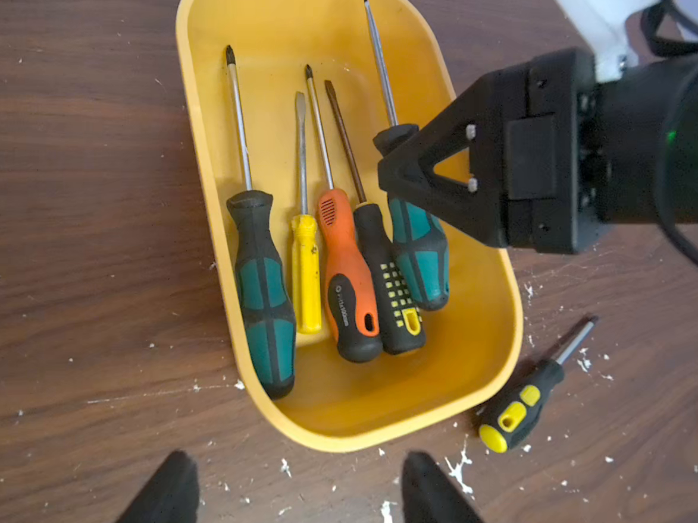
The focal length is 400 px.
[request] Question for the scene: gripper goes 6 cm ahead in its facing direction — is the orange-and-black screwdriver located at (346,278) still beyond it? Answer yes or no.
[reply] Yes
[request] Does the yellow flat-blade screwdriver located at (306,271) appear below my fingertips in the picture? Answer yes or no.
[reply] No.
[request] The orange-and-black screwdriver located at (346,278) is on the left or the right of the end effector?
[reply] Pretty sure it's right.
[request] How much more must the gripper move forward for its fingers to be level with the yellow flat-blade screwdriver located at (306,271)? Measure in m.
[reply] About 0.143 m.
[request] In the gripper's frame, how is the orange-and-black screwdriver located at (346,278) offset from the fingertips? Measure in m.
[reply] Using the gripper's own axes, the move from the fingertips to the orange-and-black screwdriver located at (346,278) is 0.031 m right, 0.043 m down and 0.136 m forward.
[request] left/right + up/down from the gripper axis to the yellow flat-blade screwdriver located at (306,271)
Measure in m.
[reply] The gripper should go 0.008 m right and 0.043 m down.
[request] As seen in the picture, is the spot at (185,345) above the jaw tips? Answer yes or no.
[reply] Yes.
